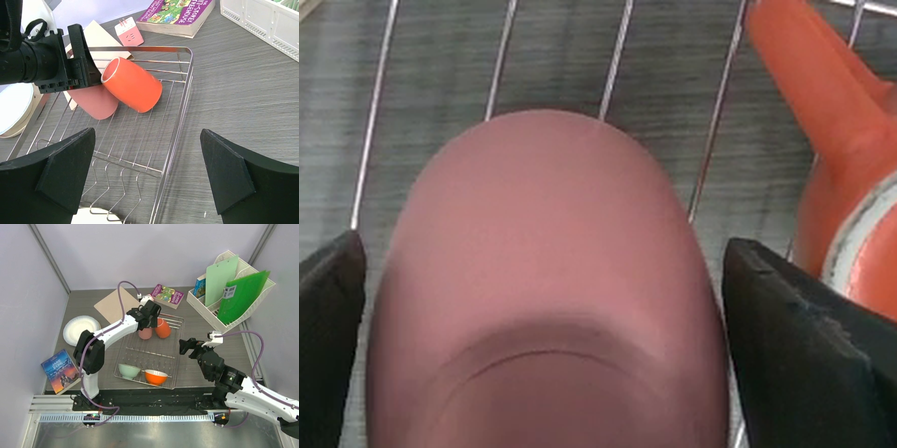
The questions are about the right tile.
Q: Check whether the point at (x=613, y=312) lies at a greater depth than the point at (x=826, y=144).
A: No
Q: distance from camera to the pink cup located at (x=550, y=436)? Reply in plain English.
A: It's about 4.3 in away.
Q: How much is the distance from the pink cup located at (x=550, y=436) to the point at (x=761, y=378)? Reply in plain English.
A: My estimate is 1.5 in.
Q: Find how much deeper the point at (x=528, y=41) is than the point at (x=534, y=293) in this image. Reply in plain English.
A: About 5.0 in further away.
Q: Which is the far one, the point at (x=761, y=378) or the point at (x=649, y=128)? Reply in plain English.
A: The farther one is the point at (x=649, y=128).
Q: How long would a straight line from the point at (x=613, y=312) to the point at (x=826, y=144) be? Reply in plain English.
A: roughly 2.2 in
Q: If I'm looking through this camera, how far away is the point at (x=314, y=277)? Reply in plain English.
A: 4.8 in.
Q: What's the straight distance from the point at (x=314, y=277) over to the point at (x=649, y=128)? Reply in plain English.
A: The distance is about 5.6 in.
